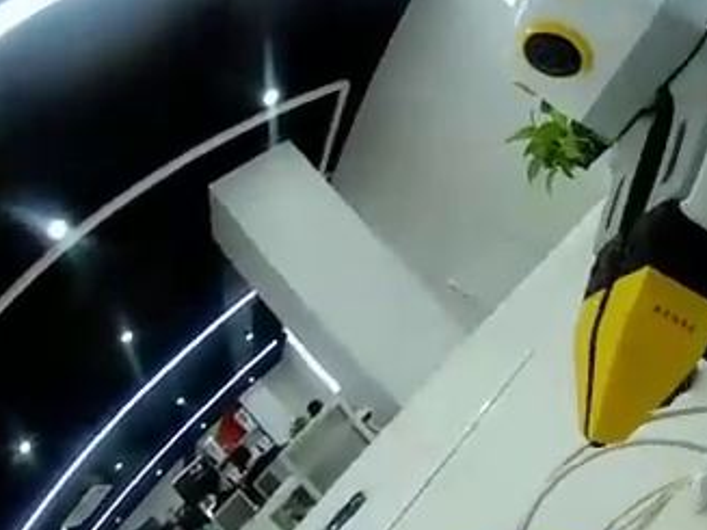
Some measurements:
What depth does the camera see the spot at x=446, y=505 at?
32 centimeters.
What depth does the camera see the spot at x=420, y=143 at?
331 centimeters.
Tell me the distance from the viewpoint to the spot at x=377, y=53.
332 centimeters.
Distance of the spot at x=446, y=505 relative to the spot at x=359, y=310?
264 centimeters.
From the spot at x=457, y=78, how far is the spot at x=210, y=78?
156 centimeters.
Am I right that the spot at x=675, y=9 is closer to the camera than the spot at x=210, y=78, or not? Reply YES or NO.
YES.
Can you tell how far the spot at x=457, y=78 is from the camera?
276 centimeters.
